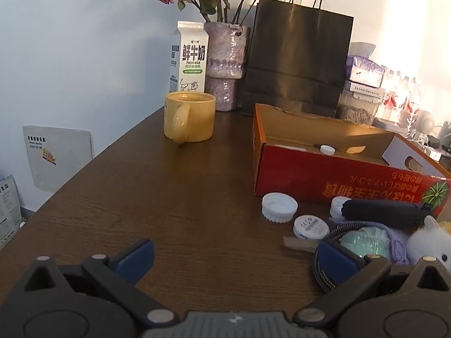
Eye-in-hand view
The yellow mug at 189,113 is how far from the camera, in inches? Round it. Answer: The camera is 17in from the yellow mug at 189,113.
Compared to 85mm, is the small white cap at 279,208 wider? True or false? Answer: false
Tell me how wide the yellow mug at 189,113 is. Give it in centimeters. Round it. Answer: I'd estimate 9cm.
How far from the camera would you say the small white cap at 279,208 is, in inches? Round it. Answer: It's about 11in away.
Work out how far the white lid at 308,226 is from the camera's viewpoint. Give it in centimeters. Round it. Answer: Roughly 27cm.
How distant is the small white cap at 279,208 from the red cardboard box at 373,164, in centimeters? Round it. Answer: Roughly 14cm in a straight line.
